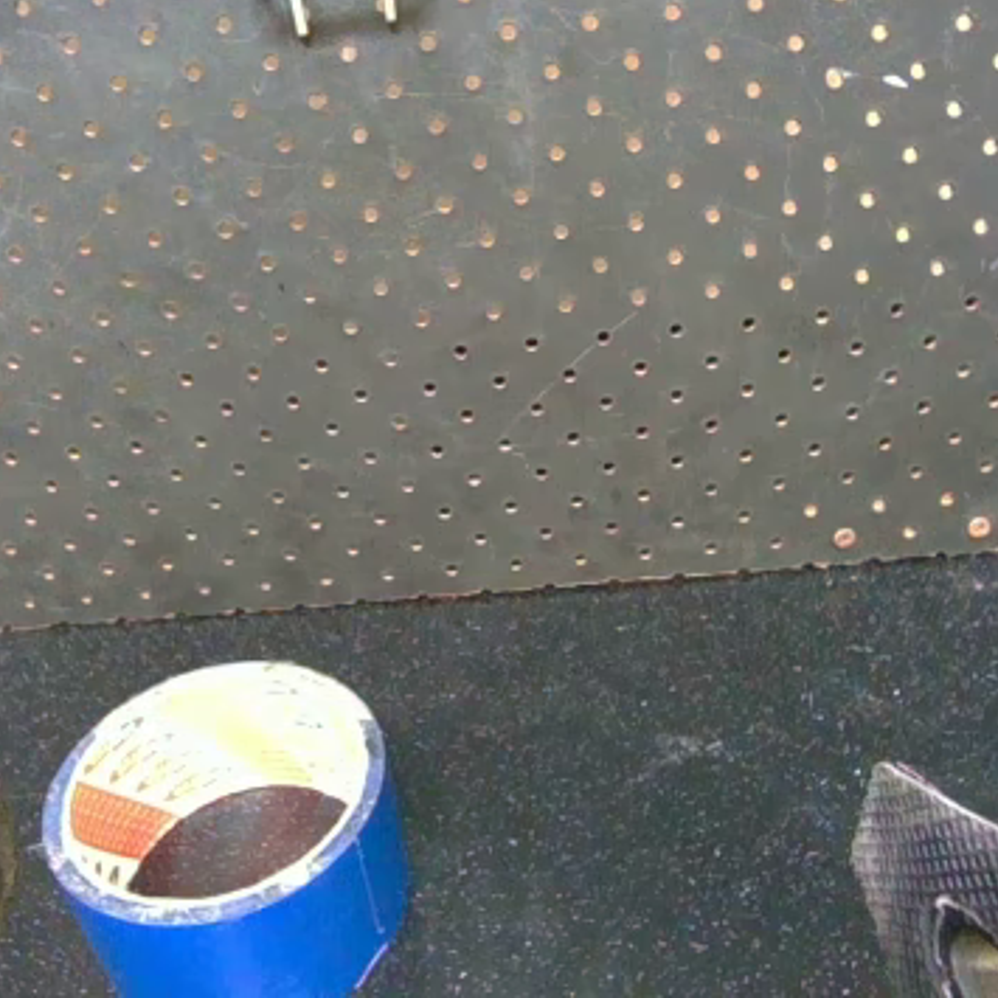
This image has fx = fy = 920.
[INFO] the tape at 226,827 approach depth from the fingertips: 0.13 m
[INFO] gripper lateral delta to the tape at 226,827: left: 0.07 m
